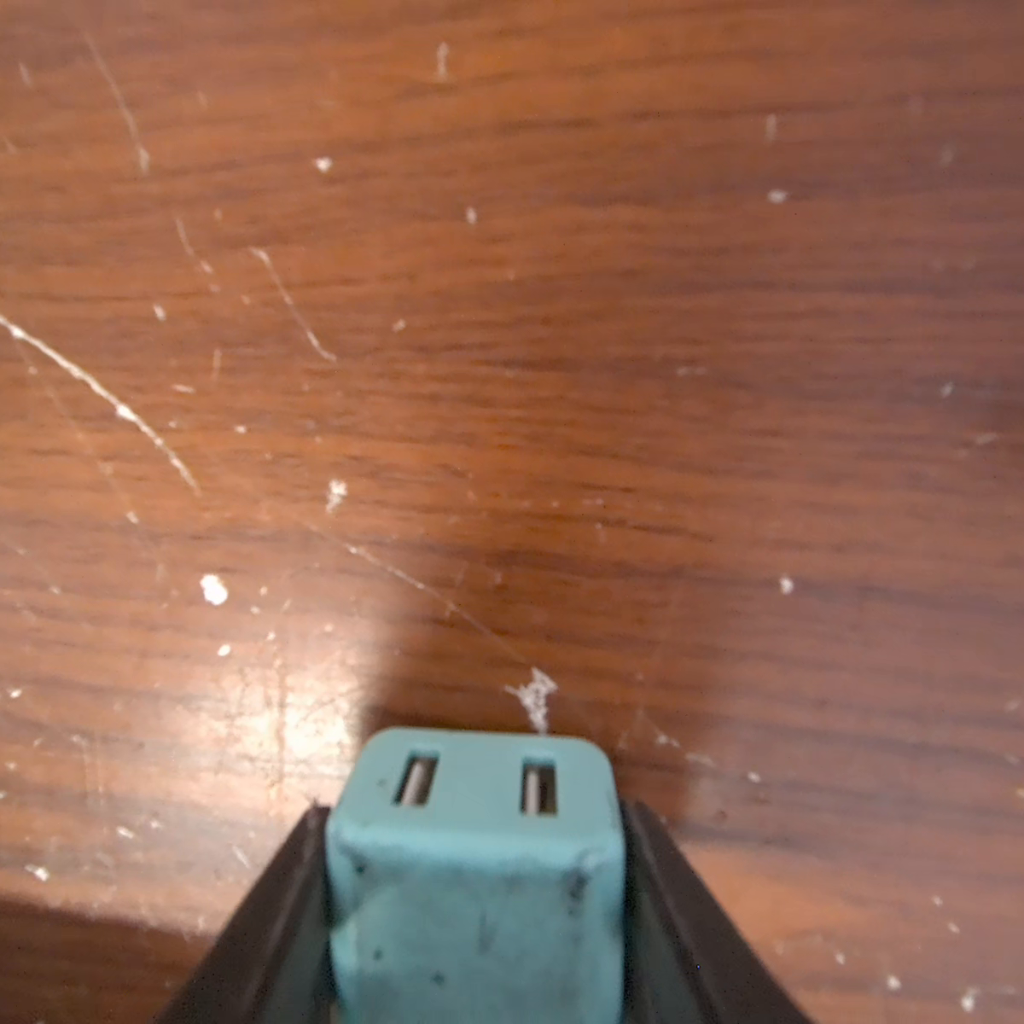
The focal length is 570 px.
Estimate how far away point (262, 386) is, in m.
0.09
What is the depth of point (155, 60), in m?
0.08
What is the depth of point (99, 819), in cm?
11.5
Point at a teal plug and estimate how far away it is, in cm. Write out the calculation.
Position in the image: (472, 823)
Edges: (328, 876), (624, 876)
Span in the image = 624 - 328 = 296 px
Real span ≈ 3.7 cm
Distance from the camera = focal length * real span / span in the image = 570 * 3.7 / 296 = 7.1 cm
